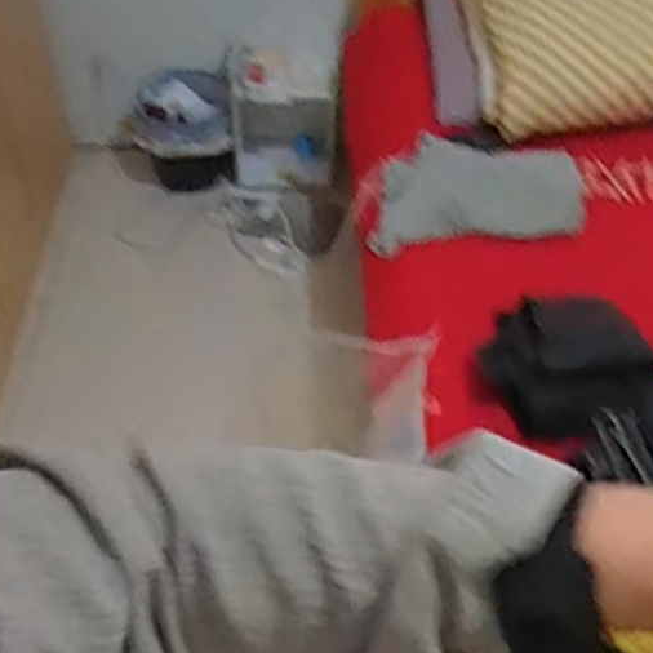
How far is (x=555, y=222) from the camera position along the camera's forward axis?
1.690 meters

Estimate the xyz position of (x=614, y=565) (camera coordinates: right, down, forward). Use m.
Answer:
(0.100, 0.083, 0.313)

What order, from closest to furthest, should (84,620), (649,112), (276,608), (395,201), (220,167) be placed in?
1. (84,620)
2. (276,608)
3. (395,201)
4. (649,112)
5. (220,167)

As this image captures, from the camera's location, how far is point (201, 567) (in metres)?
0.346

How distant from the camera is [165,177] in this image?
2163mm

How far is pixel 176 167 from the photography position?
214.8 cm

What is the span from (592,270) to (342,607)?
1.502 metres

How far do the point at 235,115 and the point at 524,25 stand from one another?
0.757 meters

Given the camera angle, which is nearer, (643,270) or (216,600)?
(216,600)

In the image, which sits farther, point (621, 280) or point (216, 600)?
point (621, 280)

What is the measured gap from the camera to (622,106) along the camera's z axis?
1.930 metres

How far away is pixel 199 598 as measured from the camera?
1.144ft

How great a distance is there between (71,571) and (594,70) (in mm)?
1895

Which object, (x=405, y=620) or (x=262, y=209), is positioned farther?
(x=262, y=209)

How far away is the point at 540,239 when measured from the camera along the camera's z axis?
67.35 inches

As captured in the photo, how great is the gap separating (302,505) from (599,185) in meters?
1.618

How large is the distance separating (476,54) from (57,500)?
190.6cm

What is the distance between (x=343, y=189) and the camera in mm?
2402

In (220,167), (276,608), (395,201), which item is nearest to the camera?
(276,608)

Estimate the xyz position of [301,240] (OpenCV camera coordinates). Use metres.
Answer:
(-0.067, -0.226, 2.305)

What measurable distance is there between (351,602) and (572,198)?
4.746 ft

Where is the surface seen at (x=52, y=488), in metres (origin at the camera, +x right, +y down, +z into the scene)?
(-0.109, 0.064, 0.348)

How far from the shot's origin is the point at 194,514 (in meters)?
0.346
